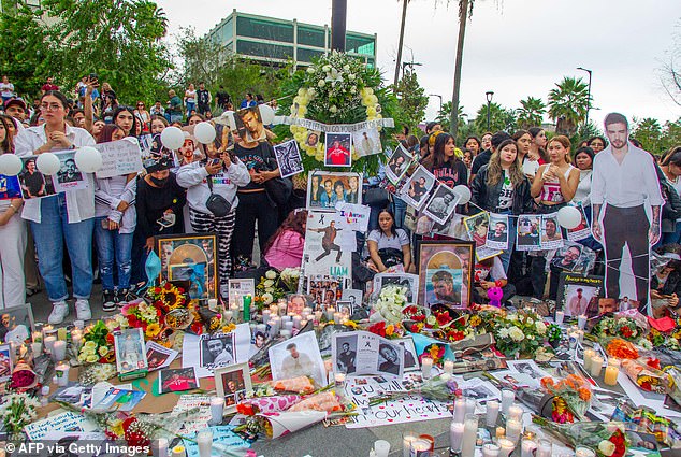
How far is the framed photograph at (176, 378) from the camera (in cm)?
337.9
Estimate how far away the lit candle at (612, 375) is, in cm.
359.0
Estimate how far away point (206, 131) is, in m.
4.78
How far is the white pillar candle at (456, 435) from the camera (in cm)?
260.4
